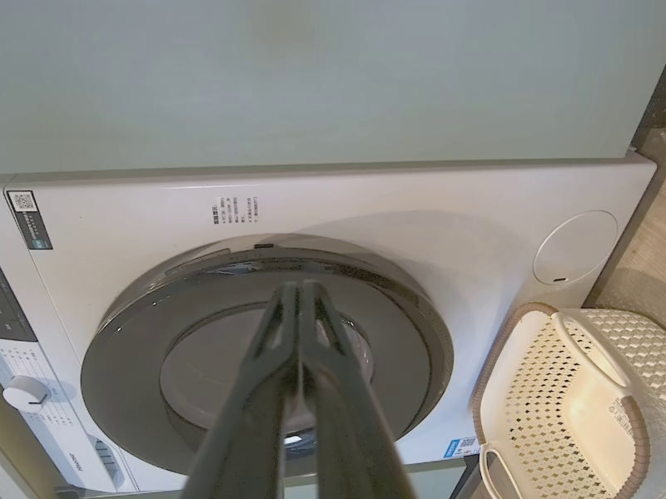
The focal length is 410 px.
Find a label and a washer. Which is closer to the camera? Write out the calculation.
Label: at (18, 196), depth ≈ 36.1 cm
Washer: at (107, 271), depth ≈ 41.8 cm
Depths: 36.1 < 41.8
Closer to the camera: label
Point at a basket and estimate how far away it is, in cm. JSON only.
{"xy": [603, 411], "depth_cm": 54.8}
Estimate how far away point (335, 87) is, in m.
0.346
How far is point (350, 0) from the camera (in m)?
0.312
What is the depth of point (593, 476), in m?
0.550
